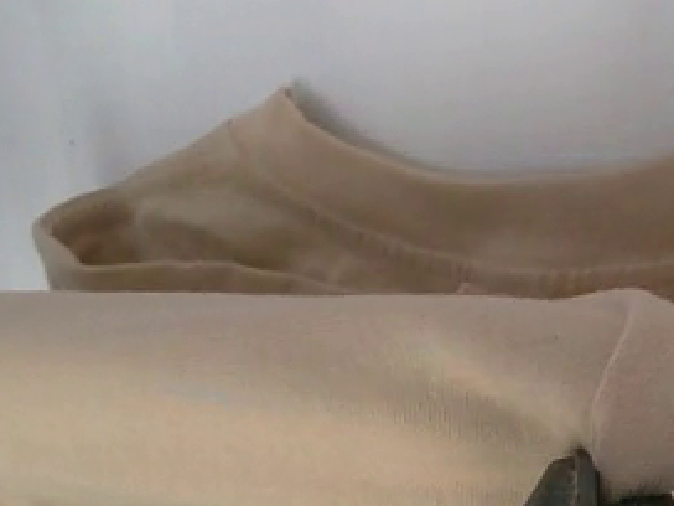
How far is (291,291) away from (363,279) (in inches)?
1.00

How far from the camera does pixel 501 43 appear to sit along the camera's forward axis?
0.269 m

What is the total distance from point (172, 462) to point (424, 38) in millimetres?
136

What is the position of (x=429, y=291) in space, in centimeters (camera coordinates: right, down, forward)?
(2.5, 1.0, 29.5)

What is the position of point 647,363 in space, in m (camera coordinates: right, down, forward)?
(0.041, 0.014, 0.137)

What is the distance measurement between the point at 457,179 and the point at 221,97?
0.303 ft

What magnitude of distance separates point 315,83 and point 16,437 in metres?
0.131

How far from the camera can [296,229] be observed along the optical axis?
1.070 feet

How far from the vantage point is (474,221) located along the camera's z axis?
0.281 meters

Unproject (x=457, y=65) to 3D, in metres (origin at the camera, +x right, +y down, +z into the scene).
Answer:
(0.031, -0.047, 0.280)

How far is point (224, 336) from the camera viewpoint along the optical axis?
0.197 m

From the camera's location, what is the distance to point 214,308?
8.11 inches

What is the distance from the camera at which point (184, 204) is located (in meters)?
0.353

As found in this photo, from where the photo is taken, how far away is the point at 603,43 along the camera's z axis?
249 mm

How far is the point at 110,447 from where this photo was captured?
0.212m

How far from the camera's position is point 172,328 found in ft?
0.679

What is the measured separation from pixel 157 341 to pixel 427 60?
11.7 cm
